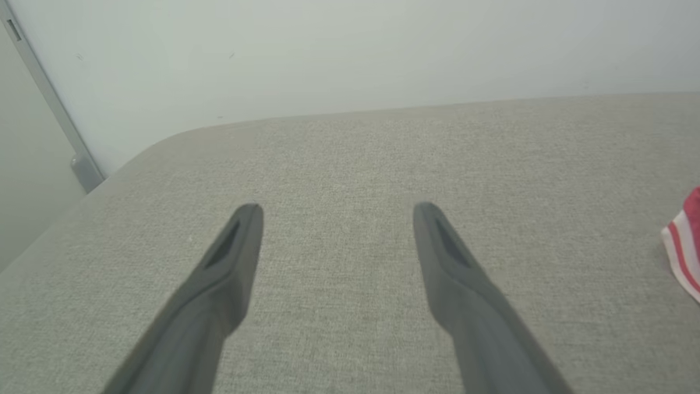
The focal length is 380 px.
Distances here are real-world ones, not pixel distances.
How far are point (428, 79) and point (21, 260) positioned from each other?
580 millimetres

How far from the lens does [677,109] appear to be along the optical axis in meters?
0.36

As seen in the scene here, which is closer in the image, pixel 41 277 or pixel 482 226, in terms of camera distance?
pixel 482 226

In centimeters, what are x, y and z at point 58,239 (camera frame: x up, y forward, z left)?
(-4.0, 35.5, 27.5)

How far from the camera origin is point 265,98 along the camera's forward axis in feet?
2.29

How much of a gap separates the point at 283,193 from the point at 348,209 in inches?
2.68

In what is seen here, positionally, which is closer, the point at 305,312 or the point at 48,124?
the point at 305,312

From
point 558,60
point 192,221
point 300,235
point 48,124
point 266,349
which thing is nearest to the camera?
point 266,349

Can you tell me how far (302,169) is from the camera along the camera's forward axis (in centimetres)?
36.1

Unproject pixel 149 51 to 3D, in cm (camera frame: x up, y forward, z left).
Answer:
(26.5, 67.7, 36.3)

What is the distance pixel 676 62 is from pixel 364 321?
658mm

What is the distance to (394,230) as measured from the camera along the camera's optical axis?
0.890 feet

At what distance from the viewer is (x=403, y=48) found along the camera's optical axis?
1.990 feet

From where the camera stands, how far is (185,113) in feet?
2.45

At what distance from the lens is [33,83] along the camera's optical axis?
71.1 cm

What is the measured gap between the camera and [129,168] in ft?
1.52

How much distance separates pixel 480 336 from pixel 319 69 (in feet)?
2.08

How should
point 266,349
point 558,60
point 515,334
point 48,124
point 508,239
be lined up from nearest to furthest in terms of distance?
1. point 515,334
2. point 266,349
3. point 508,239
4. point 558,60
5. point 48,124

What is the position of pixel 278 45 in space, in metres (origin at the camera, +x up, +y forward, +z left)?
(0.257, 0.636, 0.120)

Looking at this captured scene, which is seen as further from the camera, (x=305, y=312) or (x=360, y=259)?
(x=360, y=259)

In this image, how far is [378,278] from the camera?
23.9 cm

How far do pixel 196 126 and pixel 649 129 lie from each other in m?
0.72

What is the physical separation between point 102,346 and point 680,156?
437mm
